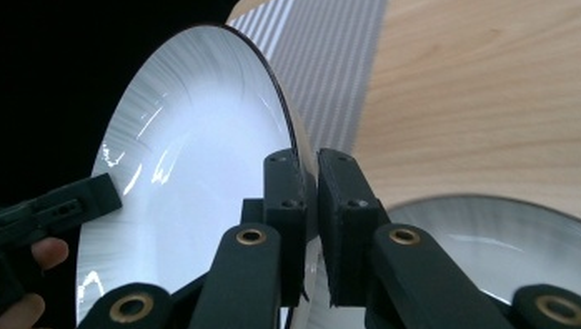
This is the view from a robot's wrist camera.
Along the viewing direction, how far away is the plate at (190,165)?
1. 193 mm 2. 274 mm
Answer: 1.
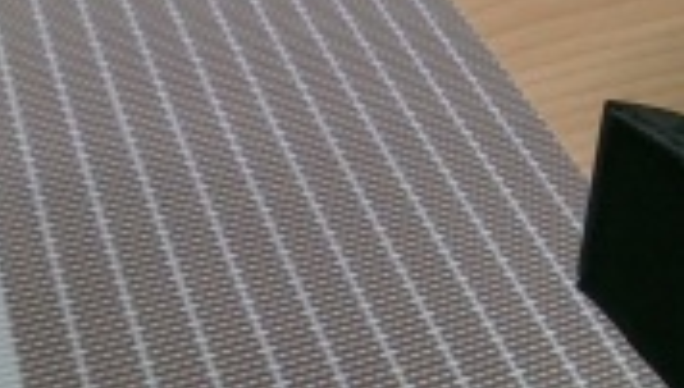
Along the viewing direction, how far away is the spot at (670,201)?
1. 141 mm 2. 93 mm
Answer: 2.
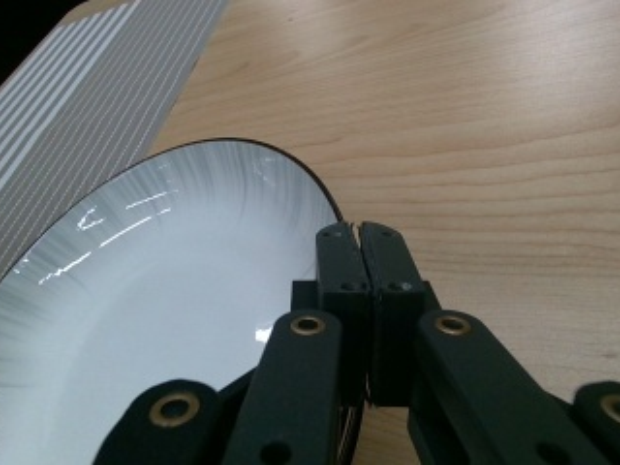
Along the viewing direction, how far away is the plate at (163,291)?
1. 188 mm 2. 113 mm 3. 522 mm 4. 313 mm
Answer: 1.
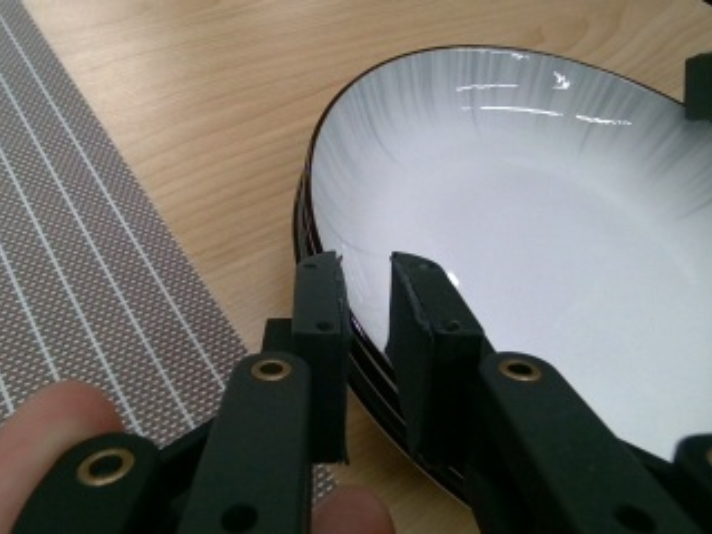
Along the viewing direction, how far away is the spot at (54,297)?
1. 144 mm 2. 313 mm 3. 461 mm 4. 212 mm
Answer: 1.
